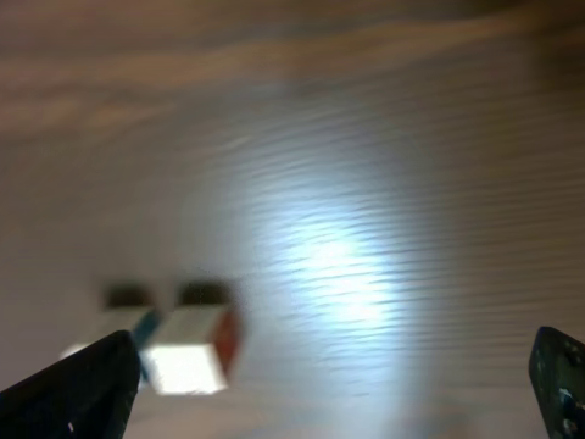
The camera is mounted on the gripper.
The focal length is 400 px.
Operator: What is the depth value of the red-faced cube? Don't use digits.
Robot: Eighteen centimetres.
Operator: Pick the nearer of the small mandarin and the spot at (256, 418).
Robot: No small mandarin in this image.
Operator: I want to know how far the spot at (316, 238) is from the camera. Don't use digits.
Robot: Eighteen centimetres.
